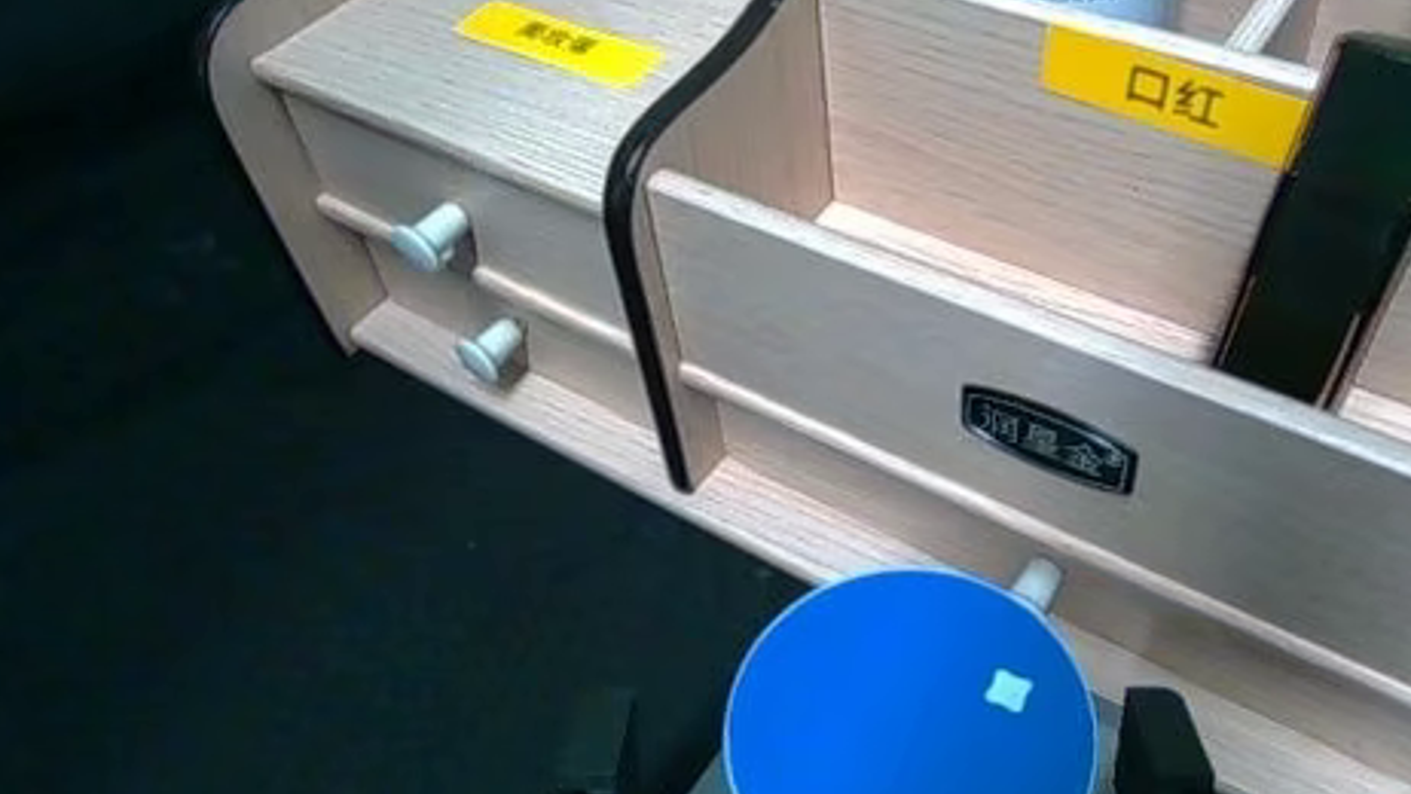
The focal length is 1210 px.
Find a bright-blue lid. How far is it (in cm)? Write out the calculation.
Pixel: (908, 734)
Opposite edges: (725, 743), (1094, 743)
Size in the image = 1094 - 725 = 369 px
Physical size ~ 5.2 cm
Depth = focal length * physical size / size in the image = 1210 * 5.2 / 369 = 17.1 cm
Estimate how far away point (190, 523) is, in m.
0.276
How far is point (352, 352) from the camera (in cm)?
30.9
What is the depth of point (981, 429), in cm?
19.8
